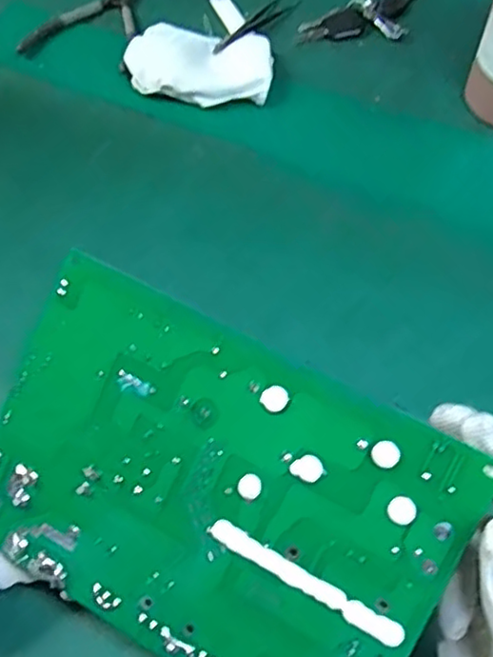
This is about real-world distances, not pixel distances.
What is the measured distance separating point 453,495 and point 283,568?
73 mm

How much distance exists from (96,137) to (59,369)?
1.064ft

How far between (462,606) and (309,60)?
20.33 inches

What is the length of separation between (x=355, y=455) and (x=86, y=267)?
0.140 m

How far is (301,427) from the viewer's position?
25.0 centimetres

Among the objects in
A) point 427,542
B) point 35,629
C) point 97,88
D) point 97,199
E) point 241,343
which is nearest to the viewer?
point 427,542

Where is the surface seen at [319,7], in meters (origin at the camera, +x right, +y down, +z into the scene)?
(0.075, -0.328, 0.656)

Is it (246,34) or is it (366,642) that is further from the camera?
(246,34)

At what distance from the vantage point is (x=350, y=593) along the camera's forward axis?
0.795 ft

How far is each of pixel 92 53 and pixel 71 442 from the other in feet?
1.469

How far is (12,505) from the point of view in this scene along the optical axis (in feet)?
0.926

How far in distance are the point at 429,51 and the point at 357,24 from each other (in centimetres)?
7.5

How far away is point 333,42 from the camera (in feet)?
2.040

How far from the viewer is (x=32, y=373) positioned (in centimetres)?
28.4

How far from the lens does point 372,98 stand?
0.583 meters

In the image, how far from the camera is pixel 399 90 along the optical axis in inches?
23.17

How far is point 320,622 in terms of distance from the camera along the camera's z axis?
0.245 metres

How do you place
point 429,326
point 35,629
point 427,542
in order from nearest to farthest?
point 427,542
point 35,629
point 429,326

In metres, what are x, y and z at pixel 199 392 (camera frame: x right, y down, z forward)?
(-0.020, 0.027, 0.263)

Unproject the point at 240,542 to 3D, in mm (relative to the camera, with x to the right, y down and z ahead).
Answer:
(-3, 87, 254)

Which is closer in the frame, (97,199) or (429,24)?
(97,199)

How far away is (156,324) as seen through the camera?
269 millimetres

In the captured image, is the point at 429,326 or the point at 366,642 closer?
the point at 366,642
